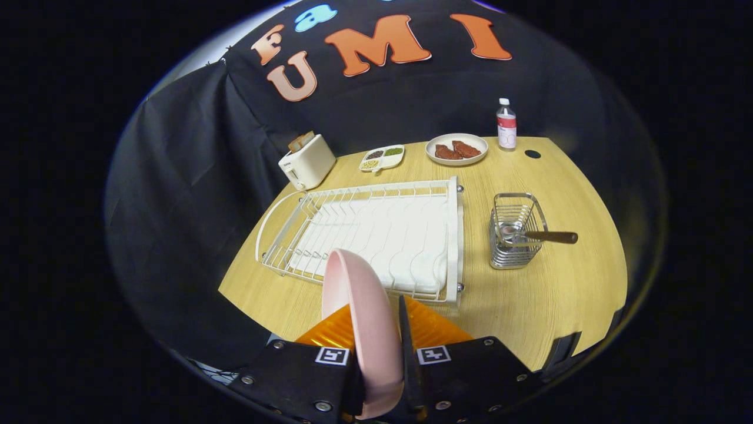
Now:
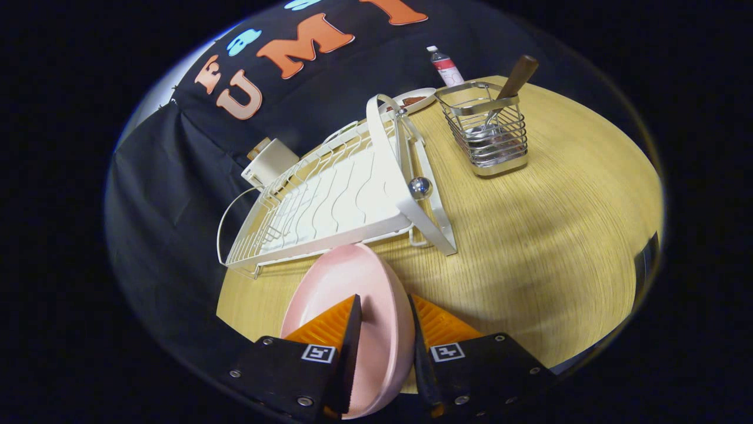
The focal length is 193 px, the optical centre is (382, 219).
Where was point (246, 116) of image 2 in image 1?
[294, 99]
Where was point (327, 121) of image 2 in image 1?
[372, 130]
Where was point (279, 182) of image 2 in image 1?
[324, 196]
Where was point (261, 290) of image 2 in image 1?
[289, 291]
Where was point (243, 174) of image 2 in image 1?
[281, 164]
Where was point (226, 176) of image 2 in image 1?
[255, 149]
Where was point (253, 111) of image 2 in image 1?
[302, 96]
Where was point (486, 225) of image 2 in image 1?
[480, 301]
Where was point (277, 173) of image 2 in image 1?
[315, 174]
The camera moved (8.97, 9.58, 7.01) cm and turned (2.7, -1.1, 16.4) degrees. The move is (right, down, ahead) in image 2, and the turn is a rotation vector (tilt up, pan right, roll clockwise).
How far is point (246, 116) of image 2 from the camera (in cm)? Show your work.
Same point in image 1: (294, 99)
Lens distortion: too large to triangulate
Estimated depth: about 60.4 cm
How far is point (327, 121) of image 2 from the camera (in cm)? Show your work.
Same point in image 1: (372, 130)
Lens distortion: too large to triangulate
Estimated depth: about 67.4 cm
